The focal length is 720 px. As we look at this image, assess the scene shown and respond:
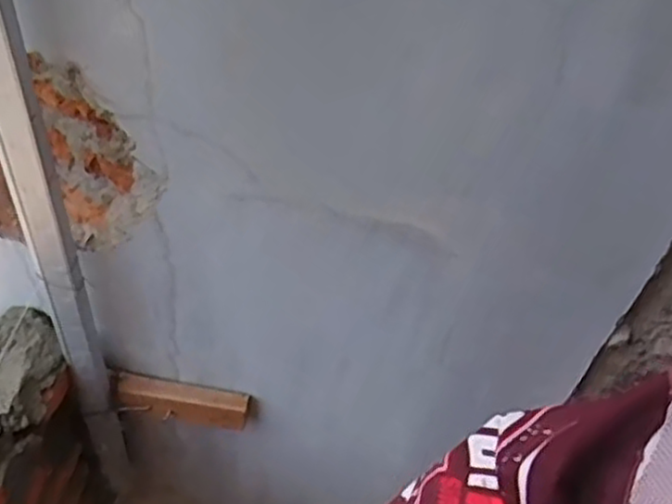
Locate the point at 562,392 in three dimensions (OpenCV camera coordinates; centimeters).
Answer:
(24.8, 15.4, 80.5)

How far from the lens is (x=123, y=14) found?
0.522 meters

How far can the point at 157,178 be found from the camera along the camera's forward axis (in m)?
0.650

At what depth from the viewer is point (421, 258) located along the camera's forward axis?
68.1 cm

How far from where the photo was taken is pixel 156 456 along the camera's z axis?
111.9 centimetres

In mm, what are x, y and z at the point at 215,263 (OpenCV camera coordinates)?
(-123, 12, 729)

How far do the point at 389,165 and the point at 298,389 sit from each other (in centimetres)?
40.0

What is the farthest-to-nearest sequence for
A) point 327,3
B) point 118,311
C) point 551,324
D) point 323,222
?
point 118,311 → point 551,324 → point 323,222 → point 327,3

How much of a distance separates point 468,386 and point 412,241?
0.798 feet

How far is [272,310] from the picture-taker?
2.571 ft

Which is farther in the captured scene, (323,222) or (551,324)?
(551,324)

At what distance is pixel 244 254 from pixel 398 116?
229mm

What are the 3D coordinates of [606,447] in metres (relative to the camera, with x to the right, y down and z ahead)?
(0.121, 0.088, 0.330)

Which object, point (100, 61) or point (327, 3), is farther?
point (100, 61)

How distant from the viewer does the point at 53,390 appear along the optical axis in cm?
81.6

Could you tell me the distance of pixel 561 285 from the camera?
2.241ft

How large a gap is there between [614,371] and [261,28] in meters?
0.539

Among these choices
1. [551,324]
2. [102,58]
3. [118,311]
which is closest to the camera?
[102,58]

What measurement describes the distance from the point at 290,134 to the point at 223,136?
56mm

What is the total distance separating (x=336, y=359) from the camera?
840 mm

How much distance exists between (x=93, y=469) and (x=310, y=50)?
749 mm

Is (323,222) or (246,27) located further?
(323,222)

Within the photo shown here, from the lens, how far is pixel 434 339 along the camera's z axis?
776 mm
